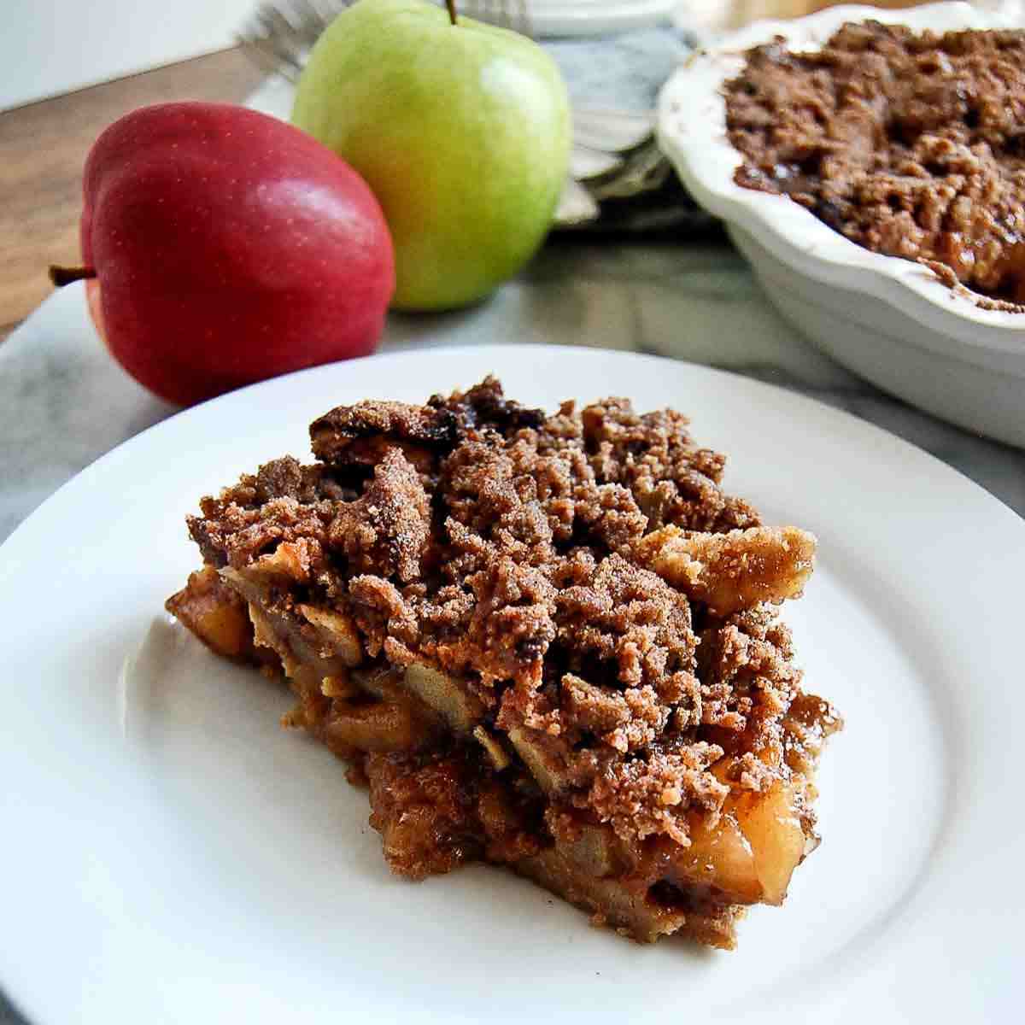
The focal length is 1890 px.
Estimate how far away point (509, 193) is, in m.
0.512
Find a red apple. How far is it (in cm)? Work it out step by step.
Position in the image: (227, 250)
Edges: (86, 189), (384, 312)
Size in the image = √((384 - 86)² + (312 - 189)²) = 322 px
Real size ≈ 7.8 cm
Distance from the camera = focal length × real size / size in the image = 1890 × 7.8 / 322 = 45.8 cm
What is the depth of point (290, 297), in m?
0.459
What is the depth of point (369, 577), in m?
0.356
